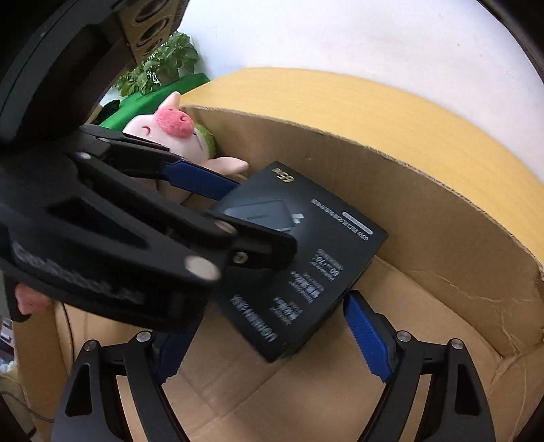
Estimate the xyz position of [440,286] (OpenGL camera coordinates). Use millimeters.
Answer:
(123, -37, -114)

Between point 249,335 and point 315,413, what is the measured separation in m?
0.07

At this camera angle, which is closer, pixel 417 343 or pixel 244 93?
pixel 417 343

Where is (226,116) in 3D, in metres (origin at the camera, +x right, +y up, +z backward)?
(-0.046, 0.120, -0.182)

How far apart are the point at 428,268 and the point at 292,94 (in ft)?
1.29

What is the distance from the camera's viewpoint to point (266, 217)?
129 millimetres

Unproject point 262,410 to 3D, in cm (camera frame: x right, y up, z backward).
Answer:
(-0.6, -10.7, -9.5)

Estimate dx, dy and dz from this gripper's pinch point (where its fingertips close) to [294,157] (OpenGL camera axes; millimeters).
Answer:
(16, 99, -29)

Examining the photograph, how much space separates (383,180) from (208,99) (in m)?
0.50

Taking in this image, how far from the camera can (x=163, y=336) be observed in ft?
0.23

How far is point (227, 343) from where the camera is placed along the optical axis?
12.4 cm

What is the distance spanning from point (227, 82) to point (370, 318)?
0.70m

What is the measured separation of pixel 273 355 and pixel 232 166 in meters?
0.17

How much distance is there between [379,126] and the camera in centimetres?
24.9

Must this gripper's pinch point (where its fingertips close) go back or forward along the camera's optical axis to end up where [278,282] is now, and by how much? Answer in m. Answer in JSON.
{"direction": "back", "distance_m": 0.025}

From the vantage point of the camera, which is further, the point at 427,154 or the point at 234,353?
the point at 427,154

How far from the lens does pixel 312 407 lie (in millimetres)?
93

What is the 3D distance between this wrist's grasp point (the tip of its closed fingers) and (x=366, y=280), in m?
0.07

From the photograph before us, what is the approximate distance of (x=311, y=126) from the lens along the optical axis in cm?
26.4

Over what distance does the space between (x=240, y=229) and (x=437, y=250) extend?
0.13 meters

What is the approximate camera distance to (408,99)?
1.026 ft

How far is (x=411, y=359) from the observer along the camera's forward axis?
0.179 feet

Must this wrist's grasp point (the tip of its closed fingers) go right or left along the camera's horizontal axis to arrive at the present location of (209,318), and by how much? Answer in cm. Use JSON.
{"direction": "left", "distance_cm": 4.6}

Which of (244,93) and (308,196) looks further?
(244,93)

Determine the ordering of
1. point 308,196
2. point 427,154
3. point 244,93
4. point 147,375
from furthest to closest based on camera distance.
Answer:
point 244,93 > point 427,154 > point 308,196 > point 147,375

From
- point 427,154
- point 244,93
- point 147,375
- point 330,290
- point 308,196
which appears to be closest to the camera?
point 147,375

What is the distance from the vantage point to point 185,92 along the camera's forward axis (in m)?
0.84
